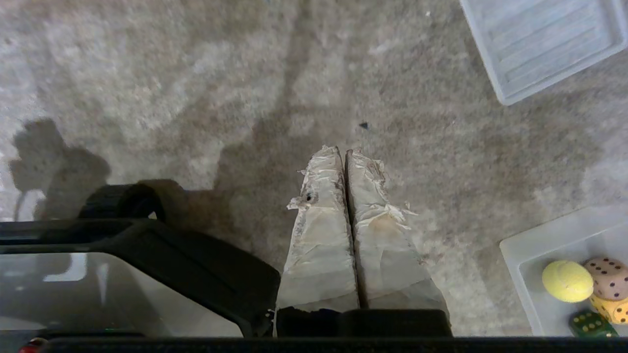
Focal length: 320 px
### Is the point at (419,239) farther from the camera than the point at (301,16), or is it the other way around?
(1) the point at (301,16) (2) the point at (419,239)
2

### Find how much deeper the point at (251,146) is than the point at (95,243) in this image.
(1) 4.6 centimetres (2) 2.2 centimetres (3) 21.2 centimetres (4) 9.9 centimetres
3

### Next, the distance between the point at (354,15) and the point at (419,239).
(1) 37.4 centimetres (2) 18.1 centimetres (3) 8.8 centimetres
1

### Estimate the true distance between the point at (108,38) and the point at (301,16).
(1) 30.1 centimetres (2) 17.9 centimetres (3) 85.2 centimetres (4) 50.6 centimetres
1

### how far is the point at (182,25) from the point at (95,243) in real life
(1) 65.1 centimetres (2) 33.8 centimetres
2

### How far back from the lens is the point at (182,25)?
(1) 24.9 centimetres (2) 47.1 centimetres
2

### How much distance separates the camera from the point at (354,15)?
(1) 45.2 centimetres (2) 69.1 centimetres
1

